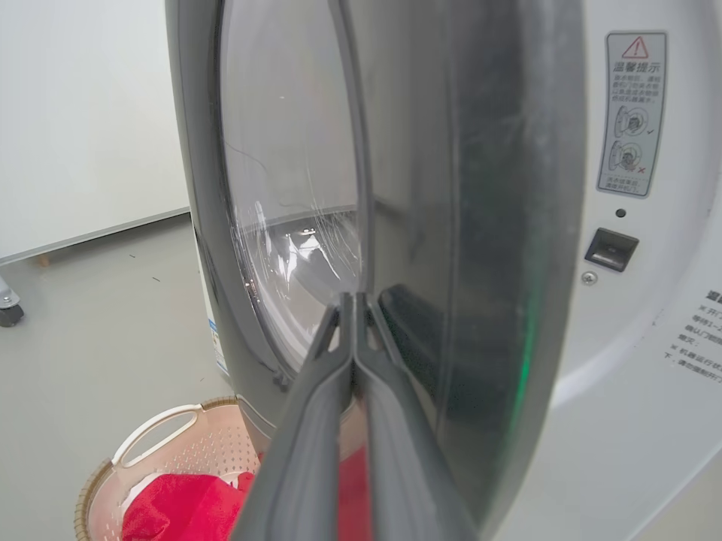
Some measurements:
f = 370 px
Operator: quick check: the spot at pixel (107, 68) or the spot at pixel (669, 25) closer to cam?
Robot: The spot at pixel (669, 25)
Operator: What distance separates the spot at pixel (659, 352) from the spot at pixel (101, 212)? A rough figure will do. Say it as you would aloud.
Robot: One thousand one hundred thirty-four millimetres
Operator: The spot at pixel (710, 502) vs the spot at pixel (104, 263), which is nearer the lens?
Robot: The spot at pixel (710, 502)
Operator: How far is the spot at pixel (33, 516) from where the picture was taken? A rough figure will do. Say it as you would aloud.
Robot: Four hundred nineteen millimetres
Operator: Depth reading at the spot at pixel (101, 212)? A rough figure will do. Say it as you would aloud.
Robot: Nine hundred thirty-nine millimetres
